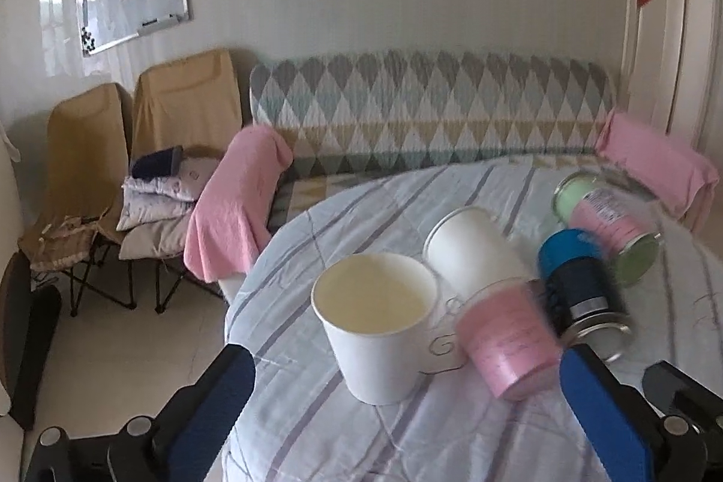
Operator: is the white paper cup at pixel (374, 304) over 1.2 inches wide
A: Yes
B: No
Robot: A
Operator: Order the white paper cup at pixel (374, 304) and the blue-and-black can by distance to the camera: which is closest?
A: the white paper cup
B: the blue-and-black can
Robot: A
